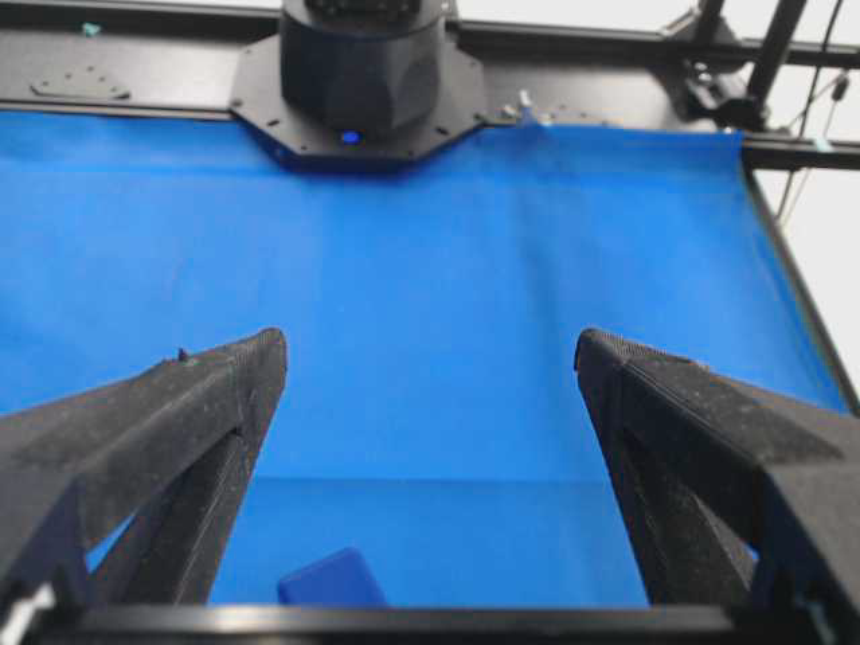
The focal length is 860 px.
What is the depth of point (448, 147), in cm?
63.9
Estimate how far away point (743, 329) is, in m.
0.55
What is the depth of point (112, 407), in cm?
11.4
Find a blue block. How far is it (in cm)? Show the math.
Pixel: (332, 582)
Edge pixels: (282, 577), (372, 577)
Apparent size = 372 − 282 = 90 px
Physical size ≈ 4.1 cm
Distance from the camera = focal length × physical size / apparent size = 860 × 4.1 / 90 = 39.2 cm
